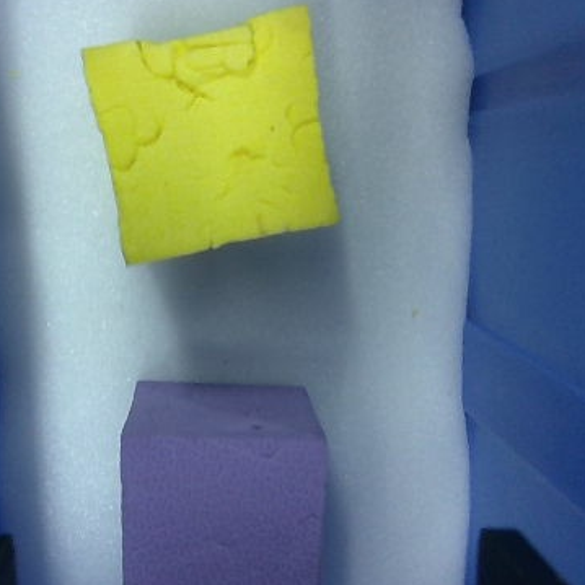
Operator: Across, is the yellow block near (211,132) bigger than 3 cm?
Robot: yes
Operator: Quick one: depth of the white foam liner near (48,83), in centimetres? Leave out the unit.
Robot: 24.5
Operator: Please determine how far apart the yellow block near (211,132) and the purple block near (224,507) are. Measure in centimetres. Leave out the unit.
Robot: 10.5
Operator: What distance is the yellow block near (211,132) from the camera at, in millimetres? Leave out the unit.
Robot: 210
